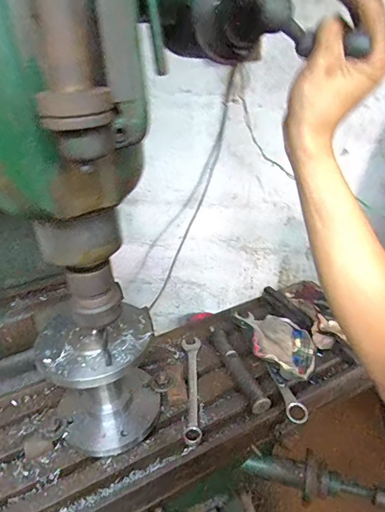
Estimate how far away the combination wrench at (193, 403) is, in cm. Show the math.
Edges: (190, 342), (192, 446)
Real size across the view ≈ 17.9 cm
Size in the image = sqrt((192 - 190)^2 + (446 - 342)^2) = 104 px
Focal length ≈ 390 px
Distance = focal length * real size / size in the image = 390 * 17.9 / 104 = 67.1 cm
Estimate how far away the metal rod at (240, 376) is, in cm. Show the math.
Edges: (212, 327), (264, 412)
Real size across the view ≈ 17.5 cm
Size in the image = sqrt((264 - 212)^2 + (412 - 327)^2) = 100 px
Distance = focal length * real size / size in the image = 390 * 17.5 / 100 = 68.2 cm
